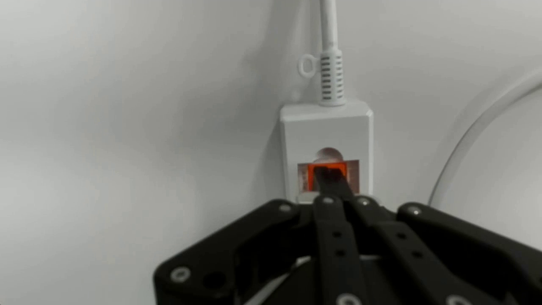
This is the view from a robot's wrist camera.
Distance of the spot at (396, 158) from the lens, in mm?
205 millimetres

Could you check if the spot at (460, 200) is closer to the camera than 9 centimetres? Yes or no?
no

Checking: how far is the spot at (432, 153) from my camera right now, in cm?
20.2 centimetres

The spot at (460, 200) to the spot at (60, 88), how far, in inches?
11.0 inches

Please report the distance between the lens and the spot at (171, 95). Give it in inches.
8.0 inches

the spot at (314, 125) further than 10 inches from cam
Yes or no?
no

